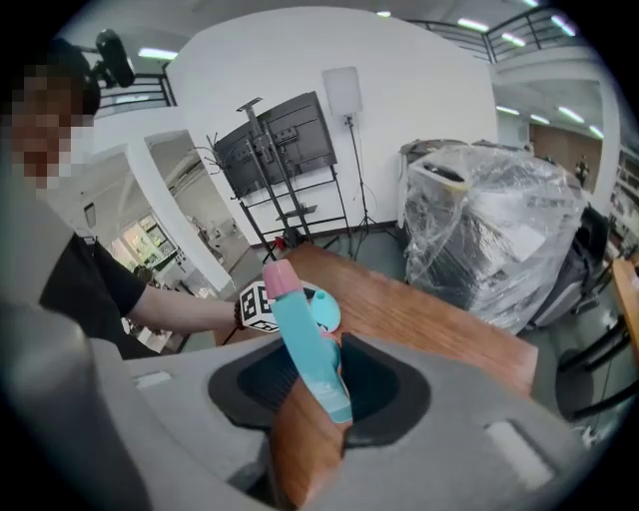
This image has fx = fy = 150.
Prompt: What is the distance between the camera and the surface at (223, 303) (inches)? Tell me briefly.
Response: I'd estimate 10.8 inches.

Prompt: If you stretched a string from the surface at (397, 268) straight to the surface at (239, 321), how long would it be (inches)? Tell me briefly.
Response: Approximately 53.1 inches.

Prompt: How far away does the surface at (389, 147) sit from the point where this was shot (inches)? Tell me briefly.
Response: I'd say 46.6 inches.

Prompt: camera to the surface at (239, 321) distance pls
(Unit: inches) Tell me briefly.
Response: It's 11.0 inches away.

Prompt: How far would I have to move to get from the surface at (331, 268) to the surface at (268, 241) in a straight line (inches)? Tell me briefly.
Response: It comes to 75.9 inches.

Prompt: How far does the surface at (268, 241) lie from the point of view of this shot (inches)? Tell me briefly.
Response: 89.5 inches.

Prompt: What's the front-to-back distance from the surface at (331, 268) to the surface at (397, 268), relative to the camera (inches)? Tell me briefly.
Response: 28.5 inches.

